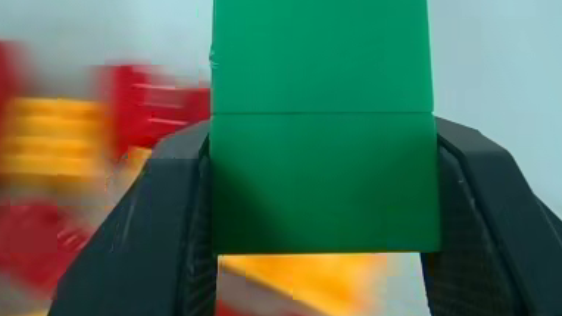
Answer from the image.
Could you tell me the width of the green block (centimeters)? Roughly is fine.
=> 2 centimetres
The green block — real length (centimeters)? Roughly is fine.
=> 3 centimetres
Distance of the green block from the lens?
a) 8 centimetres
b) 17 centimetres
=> a
